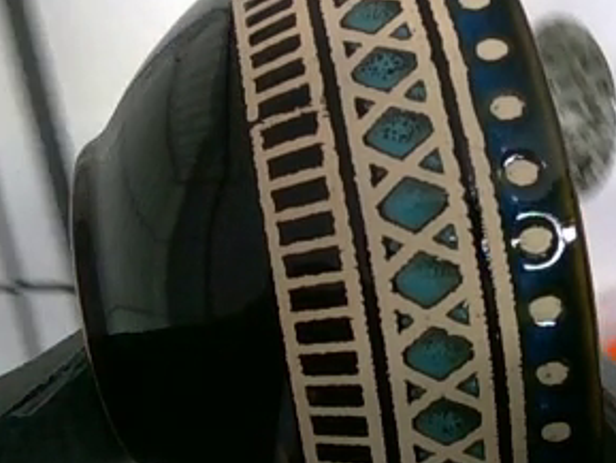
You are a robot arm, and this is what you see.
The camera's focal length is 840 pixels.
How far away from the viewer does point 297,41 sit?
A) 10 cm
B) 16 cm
A) 10 cm
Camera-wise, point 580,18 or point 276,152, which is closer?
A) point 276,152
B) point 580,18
A) point 276,152
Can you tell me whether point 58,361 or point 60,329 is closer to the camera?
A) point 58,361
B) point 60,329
A) point 58,361
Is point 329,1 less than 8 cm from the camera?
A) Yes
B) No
B) No
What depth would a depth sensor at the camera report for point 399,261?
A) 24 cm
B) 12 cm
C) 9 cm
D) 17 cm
C) 9 cm
